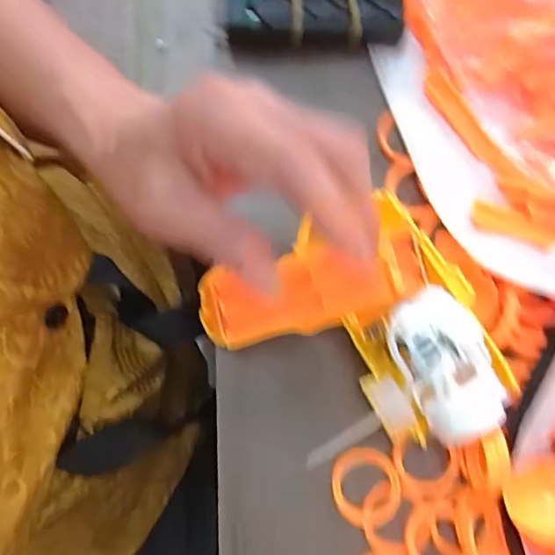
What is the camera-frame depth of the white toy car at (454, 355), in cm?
26.4
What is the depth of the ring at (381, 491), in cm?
27.3
